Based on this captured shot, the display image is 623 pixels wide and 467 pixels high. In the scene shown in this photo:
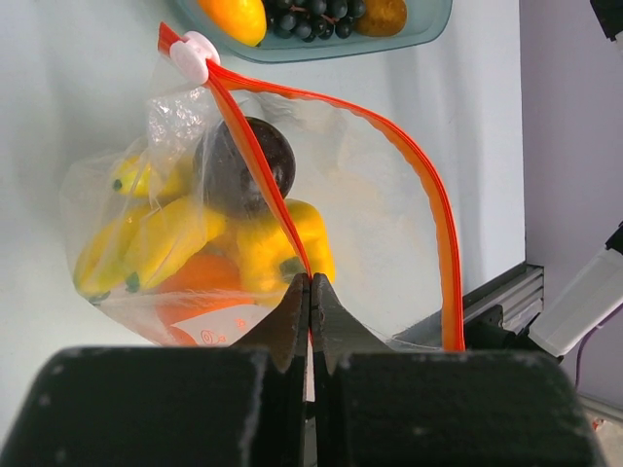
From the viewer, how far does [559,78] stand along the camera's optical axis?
2.451 feet

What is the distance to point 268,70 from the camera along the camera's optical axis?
1.266 ft

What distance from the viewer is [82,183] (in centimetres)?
29.2

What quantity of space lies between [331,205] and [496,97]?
441mm

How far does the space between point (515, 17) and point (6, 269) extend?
2.787 feet

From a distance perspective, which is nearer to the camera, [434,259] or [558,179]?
[434,259]

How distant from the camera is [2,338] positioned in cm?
27.1

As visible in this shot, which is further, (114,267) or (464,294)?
(464,294)

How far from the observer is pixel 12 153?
265 millimetres

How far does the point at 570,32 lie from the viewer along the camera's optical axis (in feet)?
2.350

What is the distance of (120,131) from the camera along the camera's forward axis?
12.09 inches

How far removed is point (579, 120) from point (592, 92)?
5.1 cm

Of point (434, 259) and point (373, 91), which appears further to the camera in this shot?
point (434, 259)

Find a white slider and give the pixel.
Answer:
(198, 53)

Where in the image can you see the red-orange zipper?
(428, 185)

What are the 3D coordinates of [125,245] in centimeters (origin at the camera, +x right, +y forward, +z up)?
(-10.3, 20.5, -0.5)

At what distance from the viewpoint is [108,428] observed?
0.031m

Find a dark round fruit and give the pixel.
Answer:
(243, 165)

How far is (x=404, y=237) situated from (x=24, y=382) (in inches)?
17.70

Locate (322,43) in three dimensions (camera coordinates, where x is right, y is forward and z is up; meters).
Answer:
(0.008, 0.403, 0.206)
